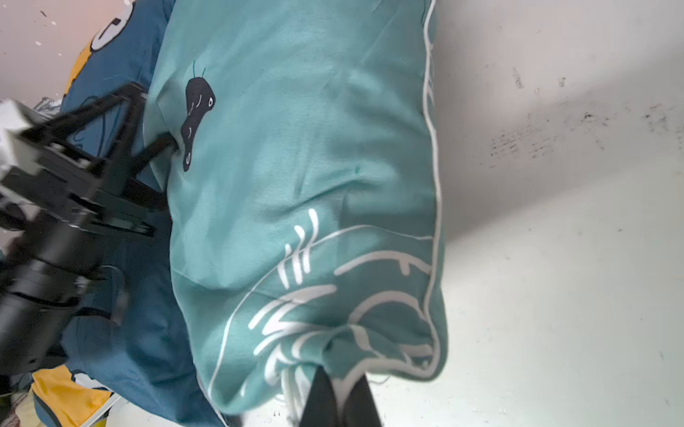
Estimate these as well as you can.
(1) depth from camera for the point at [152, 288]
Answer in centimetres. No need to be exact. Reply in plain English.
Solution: The z-distance from the camera to the point at [152, 288] is 36 cm.
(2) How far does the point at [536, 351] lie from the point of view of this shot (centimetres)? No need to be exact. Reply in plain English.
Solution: From where the picture was taken, the point at [536, 351] is about 23 cm away.
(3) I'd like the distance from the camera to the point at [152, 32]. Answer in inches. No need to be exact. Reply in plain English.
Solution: From the viewpoint of this photo, the point at [152, 32] is 17 in away.
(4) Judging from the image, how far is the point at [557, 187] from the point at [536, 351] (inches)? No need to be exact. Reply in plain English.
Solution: The distance from the point at [557, 187] to the point at [536, 351] is 5 in.
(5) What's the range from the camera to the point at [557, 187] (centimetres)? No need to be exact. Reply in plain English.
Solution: The point at [557, 187] sits 24 cm from the camera.
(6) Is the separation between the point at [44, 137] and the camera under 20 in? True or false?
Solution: true
